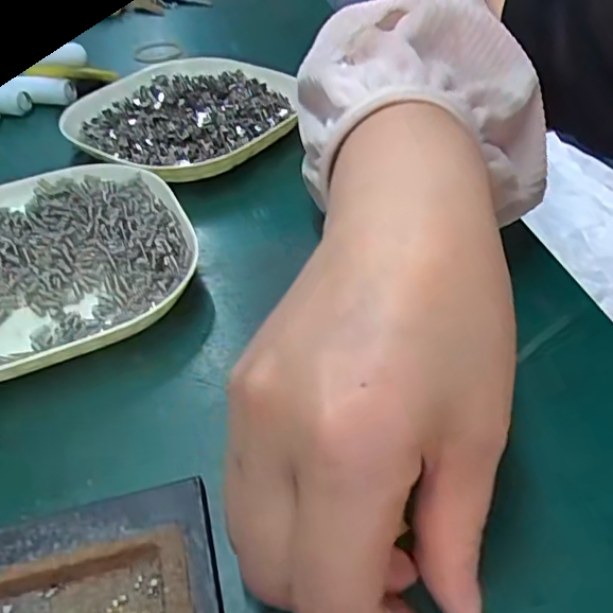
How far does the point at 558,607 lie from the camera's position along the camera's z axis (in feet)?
0.567

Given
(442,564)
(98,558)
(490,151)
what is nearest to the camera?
(442,564)

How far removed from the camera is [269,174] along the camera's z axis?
0.368 meters

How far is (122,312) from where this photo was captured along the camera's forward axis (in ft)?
0.888

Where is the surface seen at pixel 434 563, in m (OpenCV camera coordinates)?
(0.034, 0.069, 0.160)

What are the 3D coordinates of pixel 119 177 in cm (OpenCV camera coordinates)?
(-10.5, -7.2, 33.5)

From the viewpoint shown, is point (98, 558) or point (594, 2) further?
point (594, 2)

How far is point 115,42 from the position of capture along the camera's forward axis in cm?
57.3

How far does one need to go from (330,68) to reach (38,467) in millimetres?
195

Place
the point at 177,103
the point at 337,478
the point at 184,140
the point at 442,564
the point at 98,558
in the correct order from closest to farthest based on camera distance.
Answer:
1. the point at 337,478
2. the point at 442,564
3. the point at 98,558
4. the point at 184,140
5. the point at 177,103

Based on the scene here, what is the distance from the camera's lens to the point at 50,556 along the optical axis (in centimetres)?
18.2

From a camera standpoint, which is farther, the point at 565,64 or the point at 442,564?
the point at 565,64

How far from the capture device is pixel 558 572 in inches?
7.09

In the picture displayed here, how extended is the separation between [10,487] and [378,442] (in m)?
0.153

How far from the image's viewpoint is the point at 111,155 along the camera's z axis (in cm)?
35.4

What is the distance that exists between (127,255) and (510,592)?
217 mm

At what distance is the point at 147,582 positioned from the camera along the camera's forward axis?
0.183 m

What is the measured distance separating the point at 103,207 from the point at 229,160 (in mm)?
74

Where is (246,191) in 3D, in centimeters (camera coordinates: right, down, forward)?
(-3.5, -6.8, 35.4)

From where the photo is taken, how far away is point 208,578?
0.176m

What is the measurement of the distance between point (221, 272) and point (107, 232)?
6.5 centimetres
